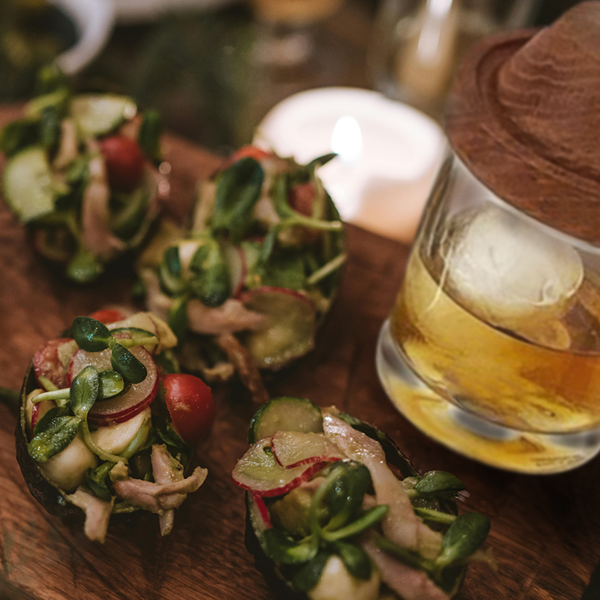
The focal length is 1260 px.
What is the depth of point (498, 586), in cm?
42.7
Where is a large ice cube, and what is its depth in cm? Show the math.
Pixel: (510, 268)
Opposite edges: (449, 240), (572, 296)
Size in pixels = sqrt((572 - 449)^2 + (296 - 240)^2) = 135 px
Real size ≈ 4.7 cm
Distance = focal length * real size / size in pixels = 1260 * 4.7 / 135 = 43.9 cm
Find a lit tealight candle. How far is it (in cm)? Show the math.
Pixel: (362, 151)
Opposite edges: (282, 101), (426, 195)
Size in pixels = sqrt((426 - 282)^2 + (195 - 101)^2) = 172 px
Real size ≈ 8.2 cm
Distance = focal length * real size / size in pixels = 1260 * 8.2 / 172 = 60.1 cm
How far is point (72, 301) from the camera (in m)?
0.511
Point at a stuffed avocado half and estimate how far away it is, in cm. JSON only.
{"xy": [353, 525], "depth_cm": 37.7}
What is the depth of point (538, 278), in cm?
43.7
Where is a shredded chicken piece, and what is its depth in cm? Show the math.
Pixel: (381, 481)
Opposite edges: (326, 412), (419, 546)
Size in pixels = sqrt((419 - 326)^2 + (546 - 412)^2) = 163 px
Real size ≈ 5.0 cm
Distance = focal length * real size / size in pixels = 1260 * 5.0 / 163 = 38.7 cm
